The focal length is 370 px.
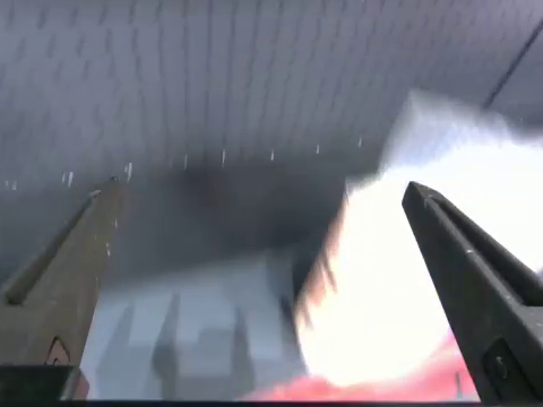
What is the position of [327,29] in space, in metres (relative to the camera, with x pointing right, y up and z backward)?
(0.066, 0.208, -0.456)

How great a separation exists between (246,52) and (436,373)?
394 millimetres

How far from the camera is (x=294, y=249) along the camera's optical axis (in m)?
0.434

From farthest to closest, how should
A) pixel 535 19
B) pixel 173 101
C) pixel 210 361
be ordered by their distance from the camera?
pixel 535 19, pixel 173 101, pixel 210 361

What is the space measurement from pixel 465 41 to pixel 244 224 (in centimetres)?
40.7

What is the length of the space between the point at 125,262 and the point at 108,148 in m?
0.155

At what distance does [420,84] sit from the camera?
0.574m

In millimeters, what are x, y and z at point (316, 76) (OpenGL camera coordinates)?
(57, 166, -495)

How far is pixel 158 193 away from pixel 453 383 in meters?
0.383

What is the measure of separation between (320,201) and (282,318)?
0.174m

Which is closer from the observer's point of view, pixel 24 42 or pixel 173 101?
pixel 24 42

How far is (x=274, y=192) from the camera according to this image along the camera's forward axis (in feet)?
1.616

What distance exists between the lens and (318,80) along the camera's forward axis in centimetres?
50.1

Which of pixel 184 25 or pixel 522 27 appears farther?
pixel 522 27

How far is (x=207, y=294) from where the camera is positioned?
0.382 m

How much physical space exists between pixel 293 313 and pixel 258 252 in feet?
0.268

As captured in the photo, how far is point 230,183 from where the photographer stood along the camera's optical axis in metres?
0.496

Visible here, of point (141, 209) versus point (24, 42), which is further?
point (141, 209)

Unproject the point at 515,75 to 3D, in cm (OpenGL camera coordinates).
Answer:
(39.2, 20.7, -64.0)

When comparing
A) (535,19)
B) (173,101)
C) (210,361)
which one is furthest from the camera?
(535,19)

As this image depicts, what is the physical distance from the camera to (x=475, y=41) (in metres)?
0.556

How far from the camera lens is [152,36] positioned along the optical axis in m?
0.383

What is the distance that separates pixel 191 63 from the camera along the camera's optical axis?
419mm
